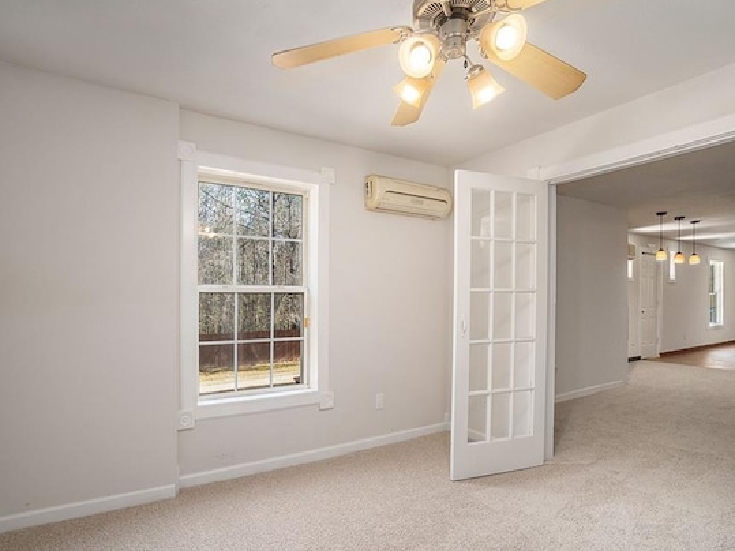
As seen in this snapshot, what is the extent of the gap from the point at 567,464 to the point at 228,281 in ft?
9.11

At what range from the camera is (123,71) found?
225 centimetres

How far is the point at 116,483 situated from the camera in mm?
2388

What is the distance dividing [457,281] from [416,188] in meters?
1.13

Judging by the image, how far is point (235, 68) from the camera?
2228 mm

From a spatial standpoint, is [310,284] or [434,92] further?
[310,284]

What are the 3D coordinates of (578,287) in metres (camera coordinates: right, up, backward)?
(2.65, -0.15, -5.41)

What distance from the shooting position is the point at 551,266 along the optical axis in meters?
3.22

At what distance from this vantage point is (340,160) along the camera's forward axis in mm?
3374

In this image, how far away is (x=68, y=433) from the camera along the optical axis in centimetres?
228

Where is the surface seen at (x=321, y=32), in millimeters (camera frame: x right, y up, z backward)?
(-211, 1094, -1913)

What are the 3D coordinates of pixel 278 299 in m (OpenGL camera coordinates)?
(-0.68, -0.18, -3.19)

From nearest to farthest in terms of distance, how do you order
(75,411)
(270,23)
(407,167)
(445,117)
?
(270,23) < (75,411) < (445,117) < (407,167)

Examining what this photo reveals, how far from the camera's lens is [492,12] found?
55.3 inches

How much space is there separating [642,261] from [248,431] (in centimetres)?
810

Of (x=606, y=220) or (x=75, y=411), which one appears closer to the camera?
(x=75, y=411)

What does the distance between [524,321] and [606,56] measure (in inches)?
69.2

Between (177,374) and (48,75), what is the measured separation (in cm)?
184

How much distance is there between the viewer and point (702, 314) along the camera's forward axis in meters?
9.88

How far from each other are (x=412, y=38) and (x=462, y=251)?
1632mm

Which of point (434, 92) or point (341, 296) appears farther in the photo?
point (341, 296)

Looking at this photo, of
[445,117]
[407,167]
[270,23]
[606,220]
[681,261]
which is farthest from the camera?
[681,261]

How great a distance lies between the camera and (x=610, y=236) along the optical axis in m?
5.88
